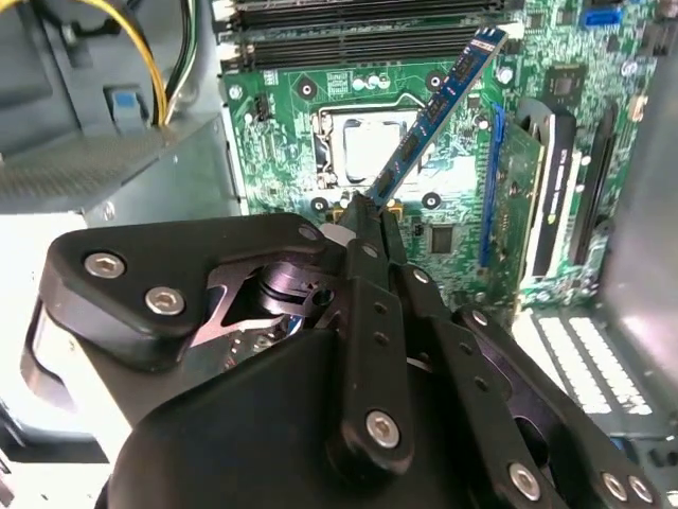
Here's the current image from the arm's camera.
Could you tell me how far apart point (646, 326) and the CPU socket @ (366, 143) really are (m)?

Roughly 0.204 meters

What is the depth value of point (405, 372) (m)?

Roughly 0.079 meters

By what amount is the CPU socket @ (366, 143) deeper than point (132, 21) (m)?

Roughly 0.050 meters

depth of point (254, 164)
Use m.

Roughly 0.274 meters

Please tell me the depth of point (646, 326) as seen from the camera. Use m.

Roughly 0.253 meters

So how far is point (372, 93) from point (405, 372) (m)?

Roughly 0.203 meters

